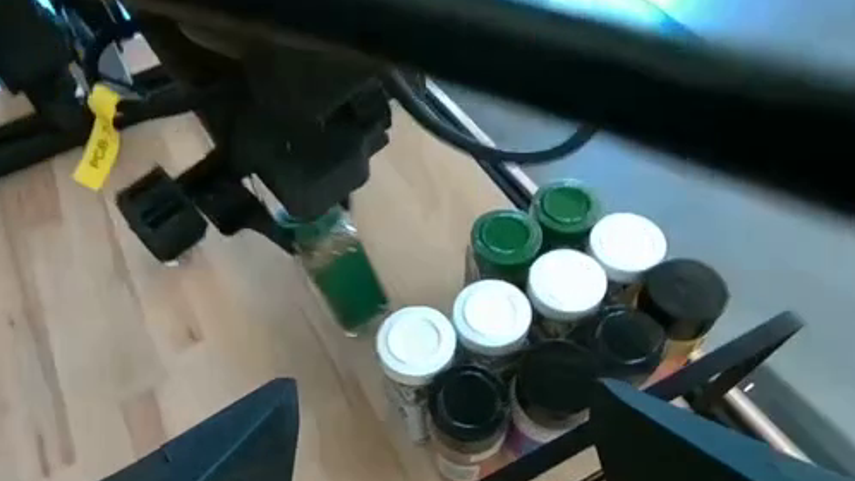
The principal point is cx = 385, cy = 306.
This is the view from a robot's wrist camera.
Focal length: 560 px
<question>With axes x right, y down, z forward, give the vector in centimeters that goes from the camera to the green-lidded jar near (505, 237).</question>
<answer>(6.9, -4.3, 34.9)</answer>
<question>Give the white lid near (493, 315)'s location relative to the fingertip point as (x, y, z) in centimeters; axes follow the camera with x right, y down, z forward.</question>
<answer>(4.6, -1.4, 21.1)</answer>
